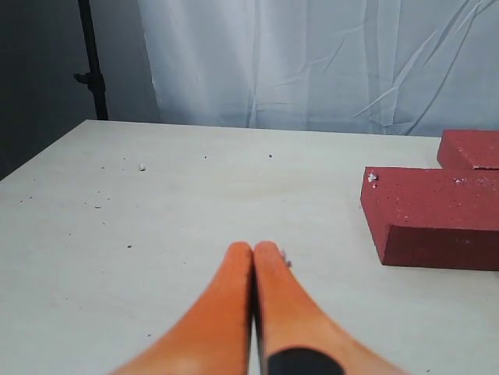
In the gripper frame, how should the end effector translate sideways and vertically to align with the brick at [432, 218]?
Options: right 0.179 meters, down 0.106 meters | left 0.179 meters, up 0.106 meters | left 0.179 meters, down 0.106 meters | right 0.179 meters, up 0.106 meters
right 0.179 meters, down 0.106 meters

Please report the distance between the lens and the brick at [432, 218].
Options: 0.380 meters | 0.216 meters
0.380 meters

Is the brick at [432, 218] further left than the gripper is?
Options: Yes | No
No

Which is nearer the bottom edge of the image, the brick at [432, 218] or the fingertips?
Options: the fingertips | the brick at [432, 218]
the fingertips

